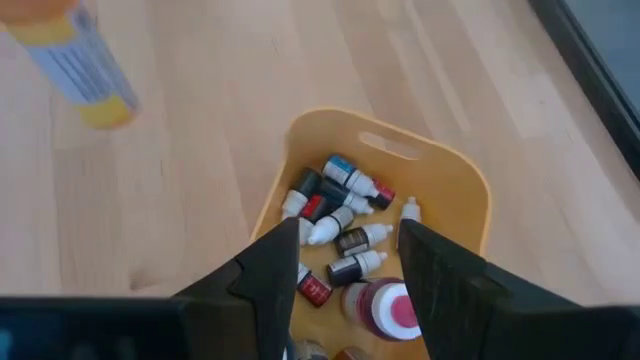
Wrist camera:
If the white cap located at (392,309) were picked up and set down at the yellow-capped bottle, it would have traveled across the image to the left.
direction to move the blue-and-white label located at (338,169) to reach the yellow-capped bottle, left or right: left
The yellow-capped bottle is the target; the vertical direction the white cap located at (392,309) needs to travel in the image is up.
With the blue-and-white label as reference, camera depth of the yellow-capped bottle: closer.
With the white cap located at (392,309) as reference, camera depth of the blue-and-white label: farther.
Toward the yellow-capped bottle, the blue-and-white label must move in the image in this vertical direction: up.
